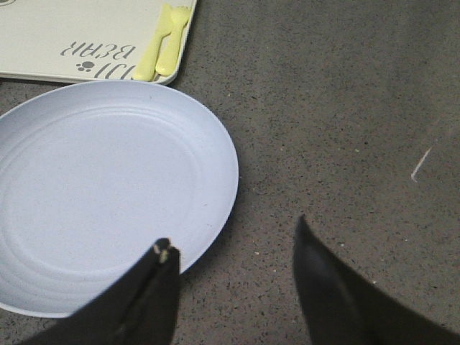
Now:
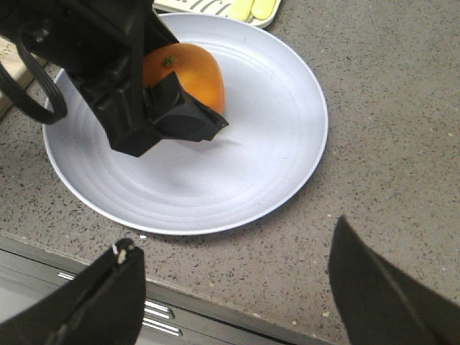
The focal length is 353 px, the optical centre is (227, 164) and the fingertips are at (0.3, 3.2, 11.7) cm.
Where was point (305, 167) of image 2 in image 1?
[223, 210]
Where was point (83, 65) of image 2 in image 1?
out of view
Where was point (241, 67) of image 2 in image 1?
[151, 124]
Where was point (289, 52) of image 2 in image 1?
[195, 103]
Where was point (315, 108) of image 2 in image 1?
[225, 151]
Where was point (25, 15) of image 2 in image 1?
out of view
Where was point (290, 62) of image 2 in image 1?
[197, 112]
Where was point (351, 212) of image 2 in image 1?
[277, 244]
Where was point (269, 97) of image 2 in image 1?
[182, 147]
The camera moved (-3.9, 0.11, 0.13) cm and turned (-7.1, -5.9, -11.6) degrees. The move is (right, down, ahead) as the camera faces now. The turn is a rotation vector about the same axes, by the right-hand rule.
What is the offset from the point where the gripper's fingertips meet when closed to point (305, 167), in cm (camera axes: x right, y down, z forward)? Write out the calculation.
Match in image 1: (223, 210)
Lens distortion: small
With the camera's turn undone = (223, 210) rotated by (7.1, 5.9, 11.6) degrees = (254, 168)
Disparity in x = 254 - 305 = -51 px
Pixels from centre = 254 - 227 = 27 px
Depth = (focal length × move right - pixels from centre × move ahead) / disparity = (353 × (-3.9) - 27 × 0.13) / (-51) = (-1376.7 - 3.51) / (-51) = -1380.21 / (-51) = 27.1 cm
Right of the camera = (x - centre x) × depth / focal length = (305 - 227) × 27.1 / 353 = 6.0 cm
Down from the camera = (y - centre y) × depth / focal length = (167 - 164) × 27.1 / 353 = 0.2 cm
From the fingertips = (right, down, depth) - fingertips = (6.0, 0.2, 27.1) - (0.3, 3.2, 11.7) = (5.7, -3.0, 15.4) cm
Between the fingers? no
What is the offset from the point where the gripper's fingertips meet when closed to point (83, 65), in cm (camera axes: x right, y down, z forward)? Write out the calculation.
Match in image 1: out of view, so can't triangulate
Depth by eye ≈ 19.6 cm
Right of the camera = (x - centre x) × depth / focal length = (83 - 227) × 19.6 / 353 = -8.0 cm
Down from the camera = (y - centre y) × depth / focal length = (65 - 164) × 19.6 / 353 = -5.5 cm
From the fingertips = (right, down, depth) - fingertips = (-8.0, -5.5, 19.6) - (0.3, 3.2, 11.7) = (-8.3, -8.7, 7.9) cm
Between the fingers? no
